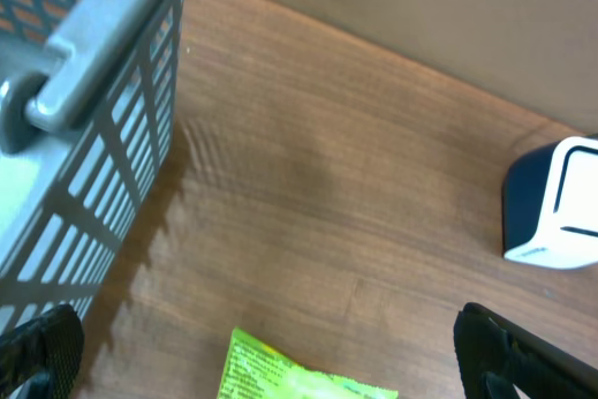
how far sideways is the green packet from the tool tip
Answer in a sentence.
Lining my fingers up with the green packet takes a sideways move of 0.5 cm left.
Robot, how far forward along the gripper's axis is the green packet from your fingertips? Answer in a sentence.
The forward distance from the fingertips along the tool axis to the green packet is 14.1 cm.
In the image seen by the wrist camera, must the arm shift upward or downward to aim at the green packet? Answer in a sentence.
In my own camera frame, to point at the green packet I have to go down.
